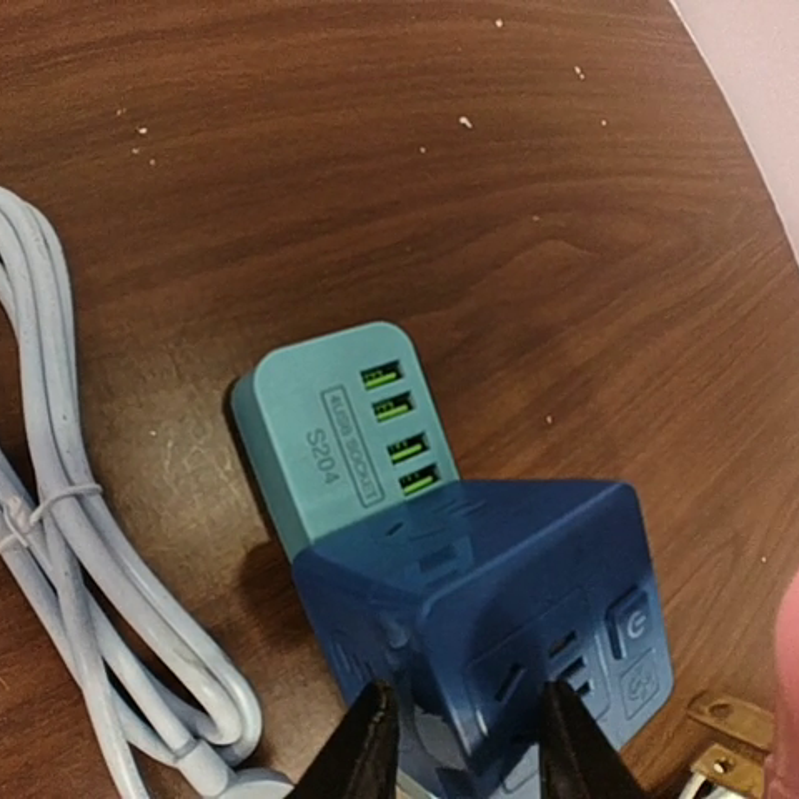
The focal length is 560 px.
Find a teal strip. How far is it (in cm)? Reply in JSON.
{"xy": [332, 441], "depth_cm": 14.3}
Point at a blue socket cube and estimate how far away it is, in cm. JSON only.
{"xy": [498, 616], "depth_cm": 8.9}
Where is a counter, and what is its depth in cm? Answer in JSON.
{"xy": [415, 167], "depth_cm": 20.8}
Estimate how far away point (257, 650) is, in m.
0.152
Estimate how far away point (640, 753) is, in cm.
23.5
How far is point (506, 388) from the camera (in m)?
0.217
